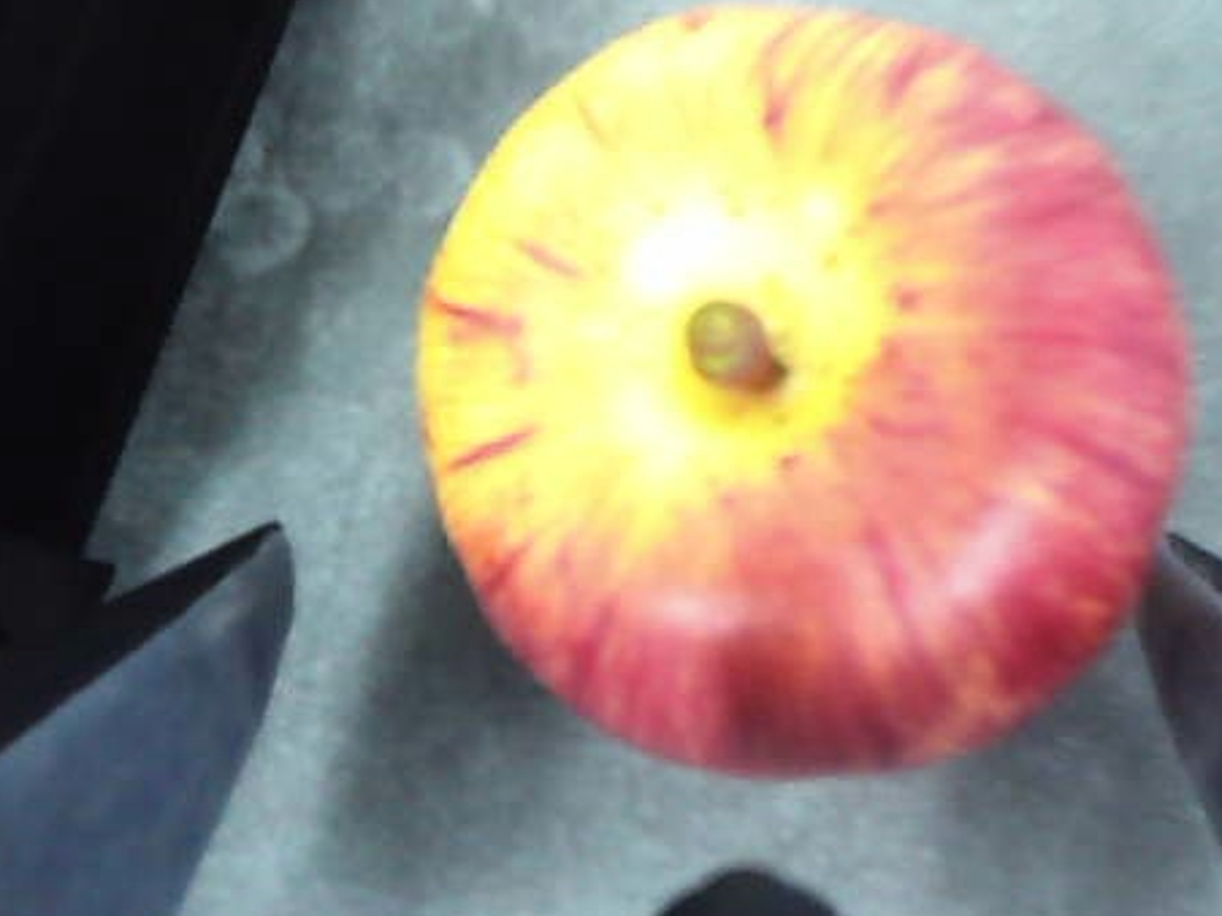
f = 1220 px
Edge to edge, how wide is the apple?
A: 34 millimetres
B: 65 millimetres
B

